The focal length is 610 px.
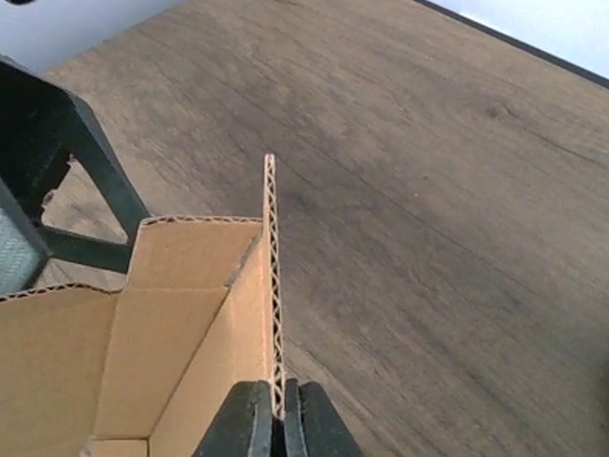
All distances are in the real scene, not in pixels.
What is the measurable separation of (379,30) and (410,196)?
0.234 m

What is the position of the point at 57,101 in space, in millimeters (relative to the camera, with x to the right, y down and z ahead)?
(-94, -49, 223)

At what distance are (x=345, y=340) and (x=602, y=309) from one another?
0.553 feet

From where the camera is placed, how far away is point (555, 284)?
421 millimetres

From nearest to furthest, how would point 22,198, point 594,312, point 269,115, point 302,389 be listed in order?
point 302,389
point 22,198
point 594,312
point 269,115

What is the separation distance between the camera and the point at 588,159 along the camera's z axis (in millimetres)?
491

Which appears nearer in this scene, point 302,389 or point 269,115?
point 302,389

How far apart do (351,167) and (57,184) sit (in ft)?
0.998

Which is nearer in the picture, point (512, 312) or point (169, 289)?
point (169, 289)

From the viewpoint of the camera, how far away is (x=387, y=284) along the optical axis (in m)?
0.431

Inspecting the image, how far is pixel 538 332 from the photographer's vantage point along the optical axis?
1.311 feet

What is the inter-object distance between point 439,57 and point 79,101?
0.435m

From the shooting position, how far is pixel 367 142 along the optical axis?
521 millimetres

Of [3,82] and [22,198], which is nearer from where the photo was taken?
[3,82]

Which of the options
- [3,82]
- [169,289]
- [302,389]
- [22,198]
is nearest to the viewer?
[302,389]

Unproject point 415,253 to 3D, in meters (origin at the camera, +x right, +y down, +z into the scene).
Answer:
(0.080, 0.018, 0.445)

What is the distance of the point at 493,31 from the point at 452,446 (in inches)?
17.16

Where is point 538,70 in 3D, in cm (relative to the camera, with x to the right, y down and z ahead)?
(21.7, -14.8, 56.6)

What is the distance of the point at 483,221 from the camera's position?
0.460 metres

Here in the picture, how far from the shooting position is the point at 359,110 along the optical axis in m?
0.549

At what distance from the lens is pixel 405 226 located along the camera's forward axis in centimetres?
46.1

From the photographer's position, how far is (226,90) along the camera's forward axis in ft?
1.908

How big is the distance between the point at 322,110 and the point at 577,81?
0.231m
